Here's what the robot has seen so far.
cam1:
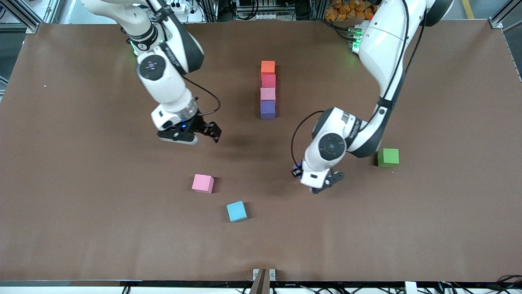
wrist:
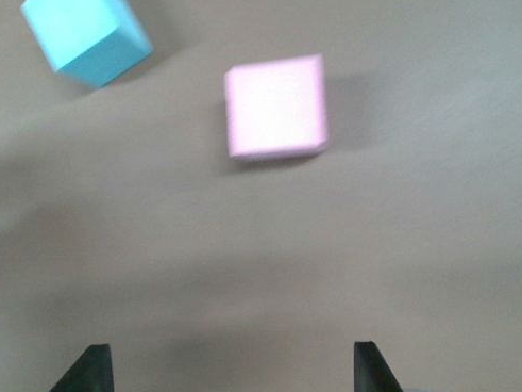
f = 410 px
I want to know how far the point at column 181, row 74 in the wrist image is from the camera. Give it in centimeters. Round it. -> 35
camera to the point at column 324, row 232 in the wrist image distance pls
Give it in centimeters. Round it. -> 33
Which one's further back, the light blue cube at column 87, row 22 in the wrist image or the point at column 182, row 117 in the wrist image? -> point at column 182, row 117 in the wrist image
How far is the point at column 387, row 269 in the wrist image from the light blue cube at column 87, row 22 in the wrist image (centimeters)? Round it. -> 29
